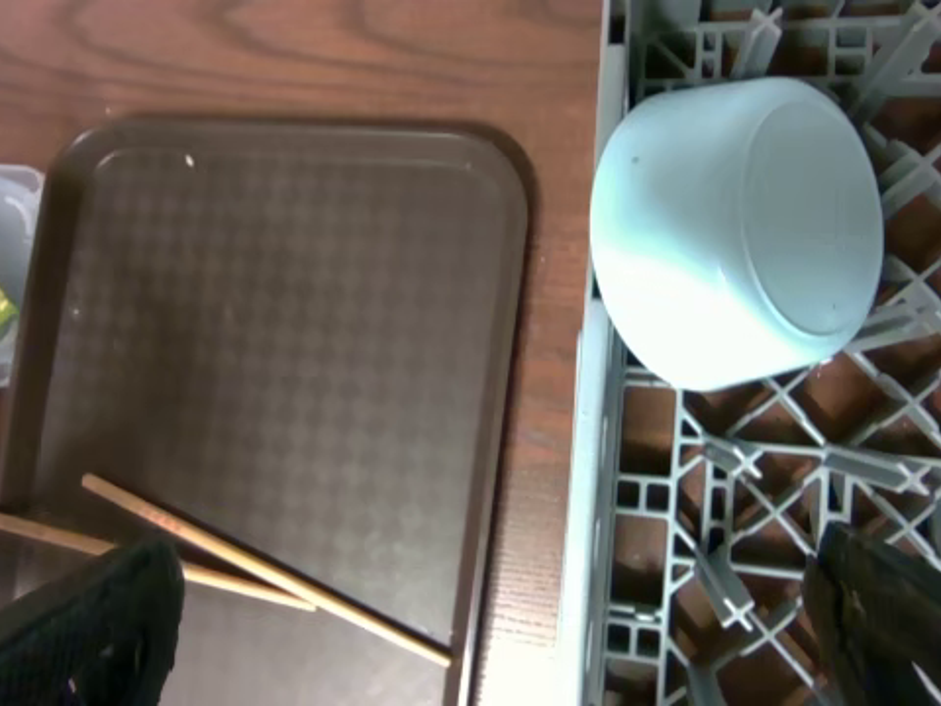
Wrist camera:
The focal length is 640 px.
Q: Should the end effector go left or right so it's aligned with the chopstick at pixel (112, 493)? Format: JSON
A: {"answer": "left"}
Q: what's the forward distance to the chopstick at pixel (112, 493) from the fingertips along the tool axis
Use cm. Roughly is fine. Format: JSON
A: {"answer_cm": 23}
